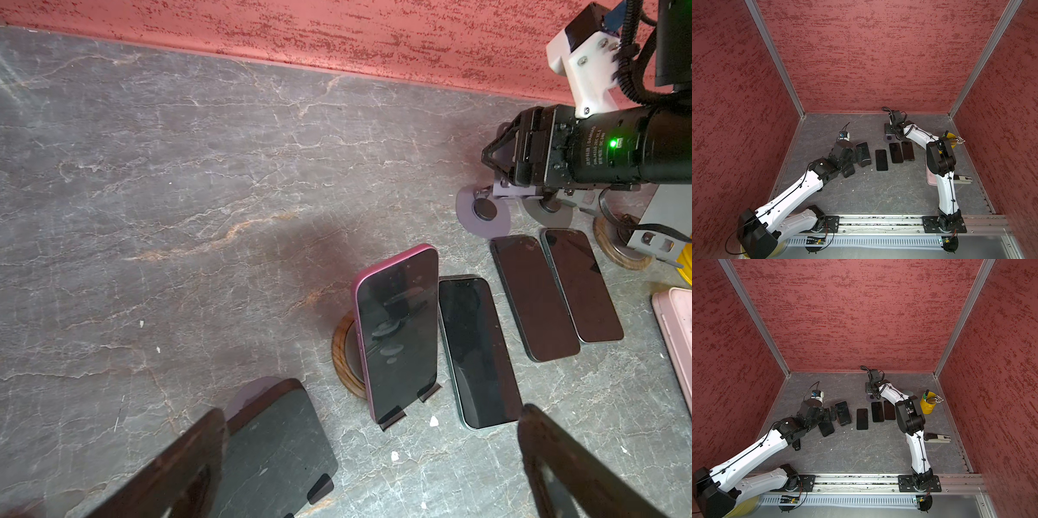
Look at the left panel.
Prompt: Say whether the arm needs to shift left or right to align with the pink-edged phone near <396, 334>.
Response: Right

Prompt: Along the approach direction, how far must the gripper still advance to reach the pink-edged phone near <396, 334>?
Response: 11.1 centimetres

